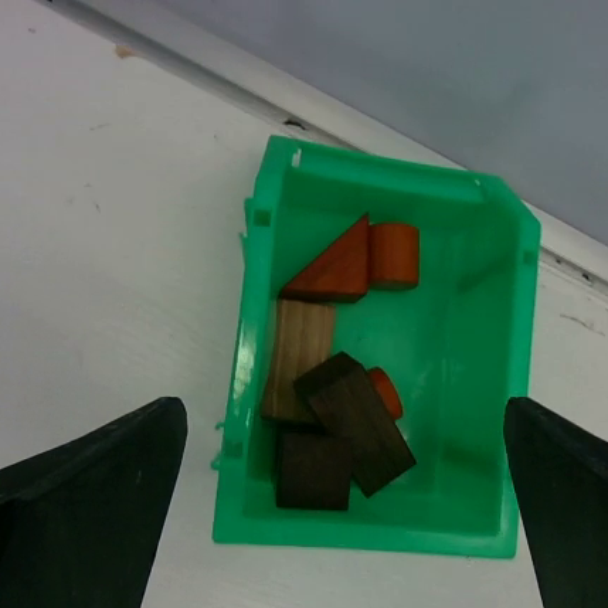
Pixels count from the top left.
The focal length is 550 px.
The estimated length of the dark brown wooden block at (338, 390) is 6.2 centimeters.
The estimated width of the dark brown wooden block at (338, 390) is 2.4 centimeters.
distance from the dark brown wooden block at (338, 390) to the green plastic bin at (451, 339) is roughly 8.4 centimeters
